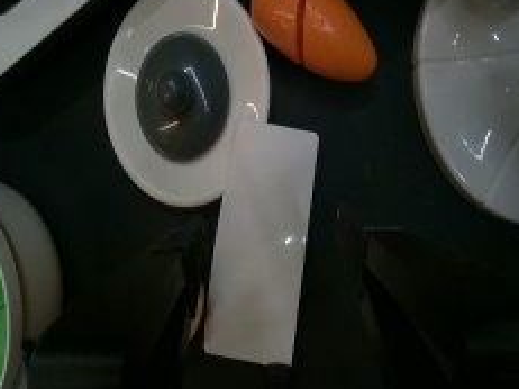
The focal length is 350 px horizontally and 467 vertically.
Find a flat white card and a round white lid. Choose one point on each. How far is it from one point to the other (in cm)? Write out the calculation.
Flat white card: pixel (263, 248), depth ≈ 21.0 cm
Round white lid: pixel (185, 93), depth ≈ 20.3 cm
Offset in the image plane ≈ 8.2 cm
Depth offset = 21.0 - 20.3 = 0.7 cm
Distance = √(offset in the image plane² + depth offset²) = √(8.2² + 0.7²) = 8.2 cm
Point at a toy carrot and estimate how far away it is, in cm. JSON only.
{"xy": [315, 16], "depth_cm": 18.6}
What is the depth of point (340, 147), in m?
0.22
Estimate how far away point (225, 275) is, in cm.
21.2
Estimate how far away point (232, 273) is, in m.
0.21
